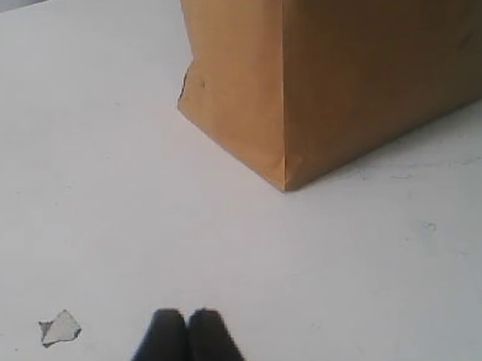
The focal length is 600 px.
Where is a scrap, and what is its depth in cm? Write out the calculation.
Position in the image: (59, 328)
Opposite edges: (41, 332), (78, 323)
Span in the image = sqrt((78 - 41)^2 + (332 - 323)^2) = 38 px
True span: about 2.0 cm
Depth = focal length * true span / span in the image = 600 * 2.0 / 38 = 31.6 cm
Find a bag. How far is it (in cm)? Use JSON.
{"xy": [342, 35], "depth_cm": 35.2}
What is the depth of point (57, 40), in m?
0.64
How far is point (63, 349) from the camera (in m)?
0.31
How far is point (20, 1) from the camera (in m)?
0.79
